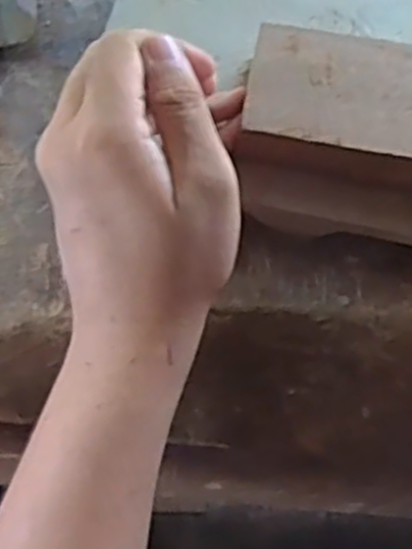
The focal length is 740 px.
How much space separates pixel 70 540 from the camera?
26.0 cm

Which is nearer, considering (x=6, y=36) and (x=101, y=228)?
(x=101, y=228)

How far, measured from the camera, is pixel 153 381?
0.283 meters

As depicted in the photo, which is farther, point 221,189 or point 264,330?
point 264,330

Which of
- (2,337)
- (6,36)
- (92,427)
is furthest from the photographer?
(6,36)

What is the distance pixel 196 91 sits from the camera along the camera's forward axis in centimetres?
28.2

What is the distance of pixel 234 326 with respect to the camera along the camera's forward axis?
34.0cm

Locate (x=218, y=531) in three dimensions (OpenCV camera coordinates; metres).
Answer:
(0.015, 0.319, 0.941)

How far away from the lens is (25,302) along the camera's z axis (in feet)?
1.089

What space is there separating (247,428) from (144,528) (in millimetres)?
82

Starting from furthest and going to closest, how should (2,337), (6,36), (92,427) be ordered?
(6,36) → (2,337) → (92,427)

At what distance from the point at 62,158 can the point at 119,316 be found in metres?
0.063

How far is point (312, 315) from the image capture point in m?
0.345

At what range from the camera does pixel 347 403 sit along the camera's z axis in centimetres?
35.5

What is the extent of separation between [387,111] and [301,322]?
0.103 metres

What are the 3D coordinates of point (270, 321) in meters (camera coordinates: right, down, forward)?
(0.029, 0.021, 0.343)

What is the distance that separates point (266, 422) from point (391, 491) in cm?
11.3

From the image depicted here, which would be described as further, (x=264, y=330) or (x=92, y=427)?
(x=264, y=330)

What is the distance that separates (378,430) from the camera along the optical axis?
0.372m

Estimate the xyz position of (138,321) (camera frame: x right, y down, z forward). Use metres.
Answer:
(-0.025, 0.017, 0.280)

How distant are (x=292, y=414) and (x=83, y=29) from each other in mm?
231

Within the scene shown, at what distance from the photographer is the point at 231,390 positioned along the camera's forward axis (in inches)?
13.64

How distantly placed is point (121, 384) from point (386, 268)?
14.6 centimetres
